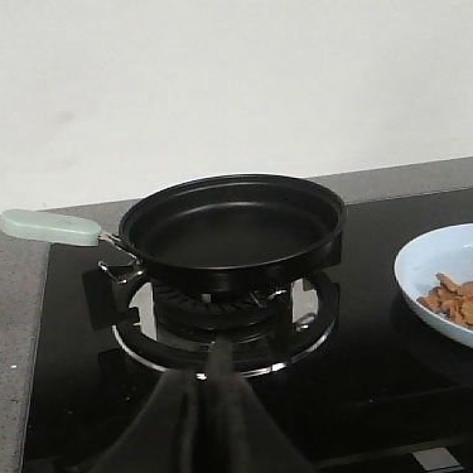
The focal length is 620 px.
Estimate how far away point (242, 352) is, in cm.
43.1
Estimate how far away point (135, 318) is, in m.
0.473
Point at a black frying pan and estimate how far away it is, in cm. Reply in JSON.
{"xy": [240, 232], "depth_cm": 49.3}
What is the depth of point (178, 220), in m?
0.508
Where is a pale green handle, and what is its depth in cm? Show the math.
Location: (52, 227)
Edges: (0, 221), (99, 234)
Size in the image = √((99 - 0)² + (234 - 221)²) = 100 px
Actual size ≈ 6.3 cm
Depth = focal length × actual size / size in the image = 620 × 6.3 / 100 = 39.1 cm
